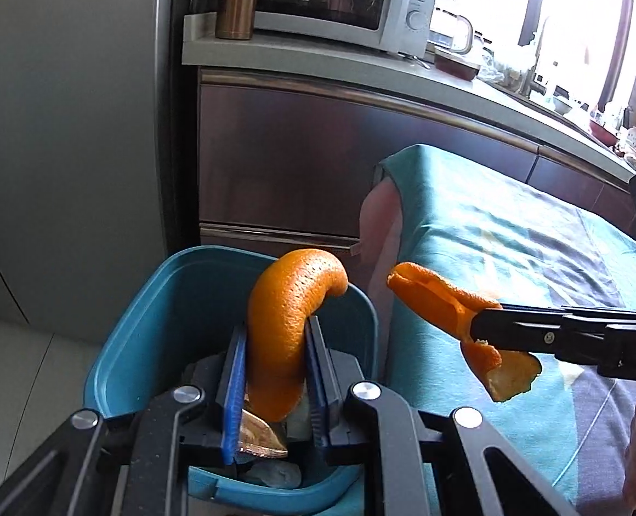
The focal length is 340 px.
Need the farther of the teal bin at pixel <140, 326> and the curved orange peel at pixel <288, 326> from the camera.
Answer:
teal bin
